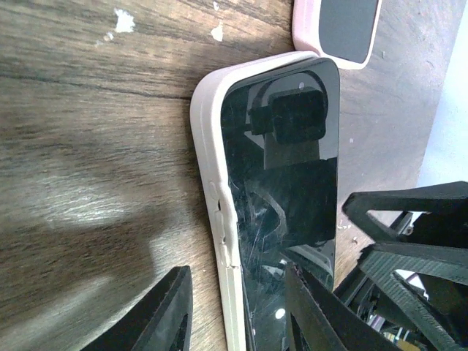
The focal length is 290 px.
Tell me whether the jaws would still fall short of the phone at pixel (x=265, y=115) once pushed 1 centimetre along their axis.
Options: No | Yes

Yes

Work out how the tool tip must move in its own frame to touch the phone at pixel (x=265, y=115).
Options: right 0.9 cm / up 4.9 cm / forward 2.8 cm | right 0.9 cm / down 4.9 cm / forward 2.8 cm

right 0.9 cm / up 4.9 cm / forward 2.8 cm

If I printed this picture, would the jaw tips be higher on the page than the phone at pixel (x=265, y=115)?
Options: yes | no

no

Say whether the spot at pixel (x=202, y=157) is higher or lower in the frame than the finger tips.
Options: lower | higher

higher

